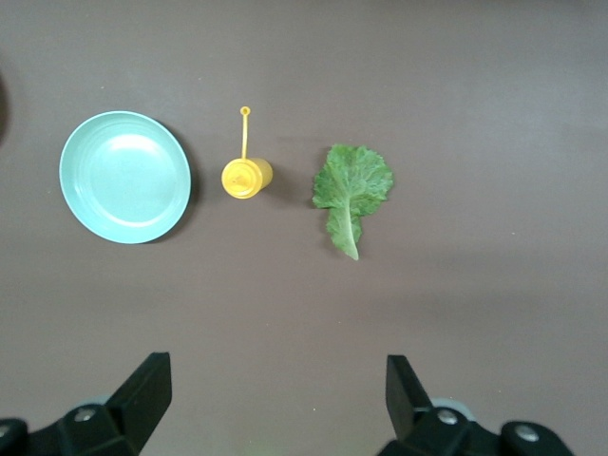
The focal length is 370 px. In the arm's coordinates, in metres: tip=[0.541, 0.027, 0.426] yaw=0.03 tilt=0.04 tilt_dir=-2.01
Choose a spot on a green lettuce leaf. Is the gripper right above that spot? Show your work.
Green lettuce leaf: at (353, 182)
Spot straight below the gripper: (302, 226)
Offset right in the picture ≈ 0.080 m
Offset up in the picture ≈ 0.068 m
Picture right, in the arm's axes = (cos(yaw), sin(yaw)) = (cos(0.03), sin(0.03)) = (1.000, 0.030)
Picture up, in the arm's axes = (-sin(yaw), cos(yaw)) = (-0.030, 1.000)
Move = offset right * picture right + offset up * picture up = 0.080 * (1.000, 0.030) + 0.068 * (-0.030, 1.000) = (0.078, 0.070) m
Goal = tip + move = (0.541, 0.027) + (0.078, 0.070) = (0.619, 0.097) m
Distance to move = sqrt(0.078^2 + 0.070^2) = 0.105 m
Lined up (within 0.02 m)? 0.105 >= 0.02, so no
